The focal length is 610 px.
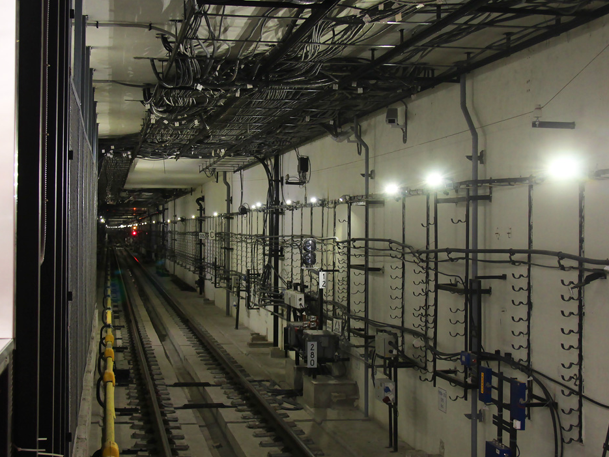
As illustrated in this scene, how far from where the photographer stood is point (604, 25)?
16.2ft

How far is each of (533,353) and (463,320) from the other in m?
1.21

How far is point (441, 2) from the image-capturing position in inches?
195

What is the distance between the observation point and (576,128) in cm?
525

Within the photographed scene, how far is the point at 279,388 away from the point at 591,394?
20.0 feet

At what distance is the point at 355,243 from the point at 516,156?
4093 millimetres

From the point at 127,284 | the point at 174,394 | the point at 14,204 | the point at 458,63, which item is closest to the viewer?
the point at 14,204

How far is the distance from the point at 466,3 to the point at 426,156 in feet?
10.5

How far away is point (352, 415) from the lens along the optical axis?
9.18 meters

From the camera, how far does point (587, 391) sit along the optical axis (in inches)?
199

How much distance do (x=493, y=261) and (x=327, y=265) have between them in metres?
5.13

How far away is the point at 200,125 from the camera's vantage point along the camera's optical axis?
32.8 ft

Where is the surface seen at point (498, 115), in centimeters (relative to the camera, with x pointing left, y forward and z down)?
(-197, 625, -115)

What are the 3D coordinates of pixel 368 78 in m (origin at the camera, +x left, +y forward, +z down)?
(-0.75, 7.14, -1.74)

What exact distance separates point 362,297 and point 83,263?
193 inches

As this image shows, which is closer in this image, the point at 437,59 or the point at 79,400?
the point at 79,400

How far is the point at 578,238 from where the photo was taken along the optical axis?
17.0 feet

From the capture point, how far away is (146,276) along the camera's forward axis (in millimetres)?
35851

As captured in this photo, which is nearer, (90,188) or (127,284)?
(90,188)

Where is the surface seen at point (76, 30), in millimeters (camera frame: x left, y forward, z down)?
(1791, 4790, -1555)

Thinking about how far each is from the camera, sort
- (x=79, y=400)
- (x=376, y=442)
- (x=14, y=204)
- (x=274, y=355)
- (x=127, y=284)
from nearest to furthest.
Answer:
(x=14, y=204)
(x=79, y=400)
(x=376, y=442)
(x=274, y=355)
(x=127, y=284)

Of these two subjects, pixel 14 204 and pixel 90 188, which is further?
pixel 90 188

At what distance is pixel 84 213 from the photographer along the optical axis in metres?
6.23
